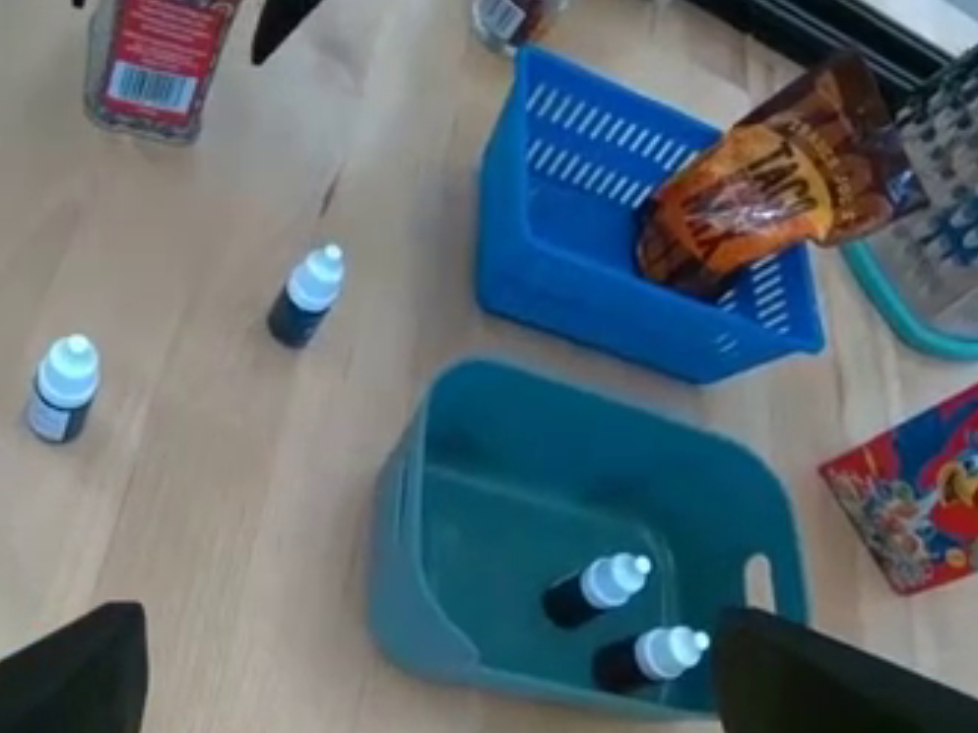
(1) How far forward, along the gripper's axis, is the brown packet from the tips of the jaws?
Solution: Measured along the approach axis, the fingertips are short of the brown packet by 33.4 cm.
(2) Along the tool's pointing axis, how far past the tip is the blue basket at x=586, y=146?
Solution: The forward offset of the blue basket at x=586, y=146 from the gripper's fingertips along the approach axis is 38.4 cm.
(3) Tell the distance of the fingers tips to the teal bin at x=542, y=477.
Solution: The separation between the fingertips and the teal bin measures 27.7 cm.
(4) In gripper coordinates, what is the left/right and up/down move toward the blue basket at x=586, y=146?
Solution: Aligning the claw with the blue basket at x=586, y=146 in the gripper's own frame takes 10.1 cm to the right and 4.6 cm up.
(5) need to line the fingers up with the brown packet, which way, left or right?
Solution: To bring the tool in line with the brown packet, nudge it right.
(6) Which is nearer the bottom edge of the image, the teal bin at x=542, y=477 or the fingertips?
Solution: The fingertips are nearer the bottom of the image than the teal bin at x=542, y=477.
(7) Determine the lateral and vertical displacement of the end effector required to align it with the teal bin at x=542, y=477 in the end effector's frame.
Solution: To center the teal bin at x=542, y=477 on the tool axis, the gripper moves 6.5 cm to the right and 7.4 cm down.
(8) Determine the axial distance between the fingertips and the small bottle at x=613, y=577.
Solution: In the pointing direction, the distance still to close between the jaws and the small bottle at x=613, y=577 is 20.5 cm.
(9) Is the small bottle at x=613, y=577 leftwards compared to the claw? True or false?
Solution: False.
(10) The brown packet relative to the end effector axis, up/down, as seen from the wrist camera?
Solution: In the gripper's frame, the brown packet sits relative to its pointing line, up or down, at 3.4 cm up.
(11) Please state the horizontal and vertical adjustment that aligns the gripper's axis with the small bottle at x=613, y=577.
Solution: In the gripper's own frame, pointing the fingers straight at the small bottle at x=613, y=577 calls for a shift of 8.1 cm to the right and 9.2 cm down.
